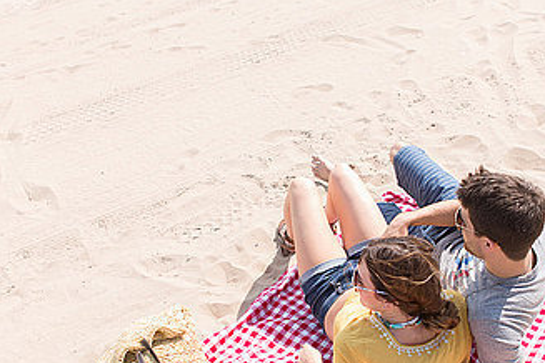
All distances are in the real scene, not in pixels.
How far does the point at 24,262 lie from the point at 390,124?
281 cm

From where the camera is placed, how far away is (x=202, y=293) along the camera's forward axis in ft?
16.3

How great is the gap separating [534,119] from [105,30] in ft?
13.6

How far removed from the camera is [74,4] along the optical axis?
869 centimetres

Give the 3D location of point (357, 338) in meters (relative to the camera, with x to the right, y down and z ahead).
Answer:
(0.35, 0.66, 3.44)

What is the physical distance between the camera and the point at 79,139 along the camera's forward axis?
21.5 feet

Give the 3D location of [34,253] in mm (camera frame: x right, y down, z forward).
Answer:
(-1547, 472, 5433)

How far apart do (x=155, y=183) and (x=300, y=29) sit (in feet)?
8.30

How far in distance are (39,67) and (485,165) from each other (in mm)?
4102

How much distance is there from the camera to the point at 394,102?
6.55 metres

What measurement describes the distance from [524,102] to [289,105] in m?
1.81

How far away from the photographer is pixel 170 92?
7060 millimetres

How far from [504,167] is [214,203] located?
1987 millimetres

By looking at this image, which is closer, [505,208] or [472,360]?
[505,208]

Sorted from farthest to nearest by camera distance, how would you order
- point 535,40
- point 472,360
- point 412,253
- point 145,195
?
point 535,40 > point 145,195 > point 472,360 > point 412,253

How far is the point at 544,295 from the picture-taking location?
11.9 ft

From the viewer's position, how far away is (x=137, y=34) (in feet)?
26.2

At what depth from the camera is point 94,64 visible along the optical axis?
757 cm

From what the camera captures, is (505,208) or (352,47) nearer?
(505,208)

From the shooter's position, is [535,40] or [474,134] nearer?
[474,134]

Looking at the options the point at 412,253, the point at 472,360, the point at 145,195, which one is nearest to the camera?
the point at 412,253

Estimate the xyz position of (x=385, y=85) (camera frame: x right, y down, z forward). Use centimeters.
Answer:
(92, -77, 680)

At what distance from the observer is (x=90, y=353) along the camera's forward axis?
4630mm
